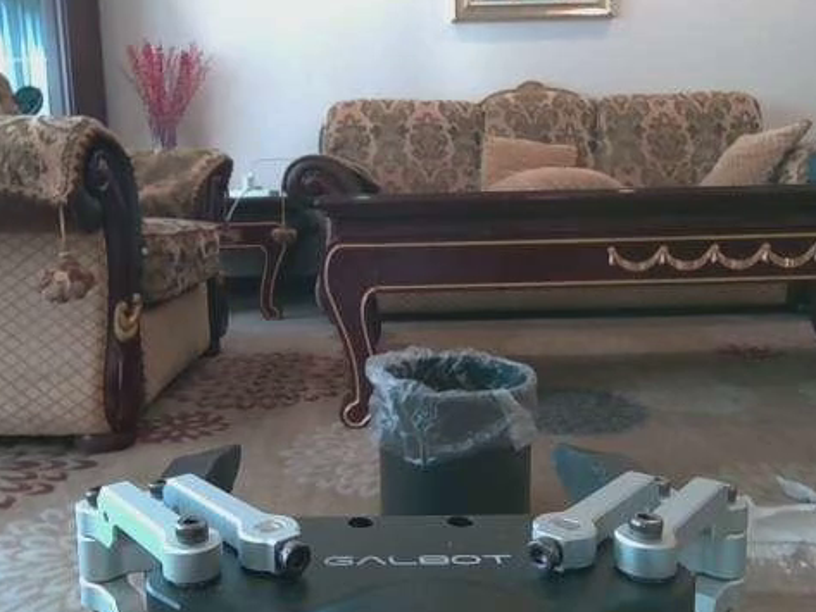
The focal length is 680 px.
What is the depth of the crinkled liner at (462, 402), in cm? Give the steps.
Physical span: about 22.5 cm
Edge pixels: (371, 410), (538, 397)
Span in the image = sqrt((538 - 371)^2 + (410 - 397)^2) = 168 px
Distance from the camera = focal length * physical span / span in the image = 680 * 22.5 / 168 = 91.1 cm
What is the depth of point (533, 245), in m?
1.47
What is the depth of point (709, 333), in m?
2.39
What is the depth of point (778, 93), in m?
3.46
